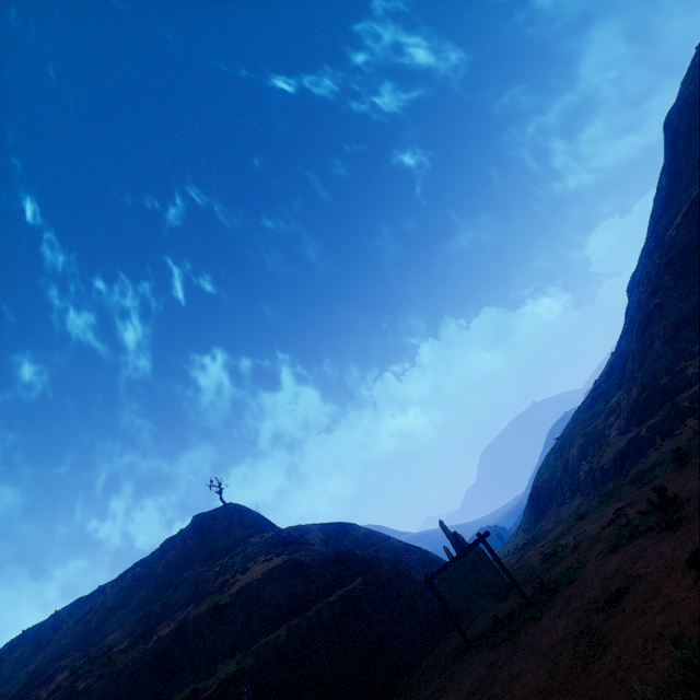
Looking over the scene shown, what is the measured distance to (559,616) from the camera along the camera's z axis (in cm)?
801

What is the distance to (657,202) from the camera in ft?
117

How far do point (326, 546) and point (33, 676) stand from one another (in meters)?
22.3

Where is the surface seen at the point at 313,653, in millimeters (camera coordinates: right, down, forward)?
(-1304, 10799, 12453)

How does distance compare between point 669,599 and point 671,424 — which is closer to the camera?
point 669,599

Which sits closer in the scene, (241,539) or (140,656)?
(140,656)

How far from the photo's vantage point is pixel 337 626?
1374 centimetres

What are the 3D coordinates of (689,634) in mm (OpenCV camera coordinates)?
(4040, 3390, 4164)

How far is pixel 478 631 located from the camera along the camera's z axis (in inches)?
476

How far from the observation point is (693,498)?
9070mm

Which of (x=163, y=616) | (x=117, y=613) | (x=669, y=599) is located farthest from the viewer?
(x=117, y=613)

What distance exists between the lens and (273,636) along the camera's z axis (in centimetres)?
1377

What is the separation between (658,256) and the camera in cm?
2658

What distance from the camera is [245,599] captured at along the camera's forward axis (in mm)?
16953

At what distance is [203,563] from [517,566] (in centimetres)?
2631

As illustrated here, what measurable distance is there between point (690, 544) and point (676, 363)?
2146cm

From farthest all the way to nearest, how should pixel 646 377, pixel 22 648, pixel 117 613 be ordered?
pixel 22 648 → pixel 117 613 → pixel 646 377

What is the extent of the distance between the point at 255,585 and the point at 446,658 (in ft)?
34.1

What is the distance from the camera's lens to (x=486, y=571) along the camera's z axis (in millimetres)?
11109

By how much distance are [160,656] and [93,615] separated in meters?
22.0

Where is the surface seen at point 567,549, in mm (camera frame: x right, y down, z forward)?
(8738, 8033, 14086)

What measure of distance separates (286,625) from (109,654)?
12983mm
